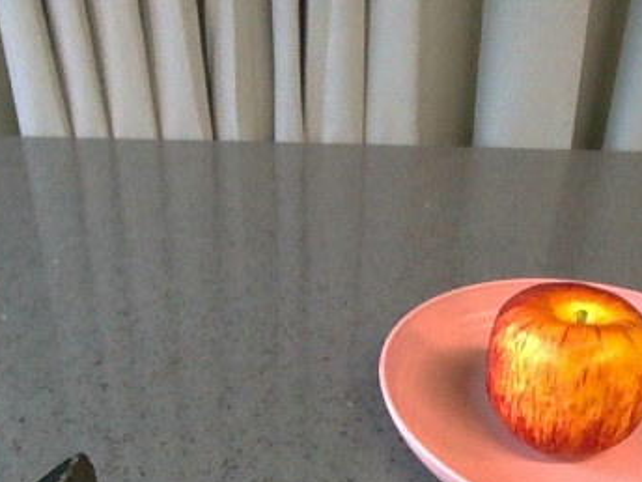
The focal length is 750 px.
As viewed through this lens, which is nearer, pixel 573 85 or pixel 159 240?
pixel 159 240

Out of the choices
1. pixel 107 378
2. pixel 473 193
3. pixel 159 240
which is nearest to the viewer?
pixel 107 378

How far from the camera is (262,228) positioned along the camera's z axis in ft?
1.85

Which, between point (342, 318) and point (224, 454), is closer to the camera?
point (224, 454)

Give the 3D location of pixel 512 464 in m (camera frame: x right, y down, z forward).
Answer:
(0.083, 0.097, 0.315)

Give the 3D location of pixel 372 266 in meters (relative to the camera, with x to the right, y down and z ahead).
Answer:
(0.035, 0.018, 0.507)

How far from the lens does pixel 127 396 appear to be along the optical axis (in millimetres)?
368

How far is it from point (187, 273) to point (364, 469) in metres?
0.22

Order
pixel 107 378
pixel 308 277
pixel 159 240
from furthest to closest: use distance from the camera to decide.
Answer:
pixel 159 240 > pixel 308 277 > pixel 107 378

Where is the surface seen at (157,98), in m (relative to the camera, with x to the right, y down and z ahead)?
(-0.160, -0.139, 0.748)

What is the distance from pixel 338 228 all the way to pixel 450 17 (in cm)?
27.1

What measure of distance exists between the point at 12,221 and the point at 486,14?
458 mm

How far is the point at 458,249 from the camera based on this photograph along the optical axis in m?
0.54

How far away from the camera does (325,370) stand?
38.9 cm

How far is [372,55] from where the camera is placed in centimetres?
71.3

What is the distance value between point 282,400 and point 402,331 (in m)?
0.07

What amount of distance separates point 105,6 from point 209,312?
1.254 feet

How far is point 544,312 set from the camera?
30.6cm

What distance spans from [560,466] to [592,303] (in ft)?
0.24

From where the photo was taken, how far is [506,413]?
1.022 ft

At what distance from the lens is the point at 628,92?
725 mm

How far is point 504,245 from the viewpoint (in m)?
0.54

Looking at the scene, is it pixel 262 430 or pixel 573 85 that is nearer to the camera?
pixel 262 430
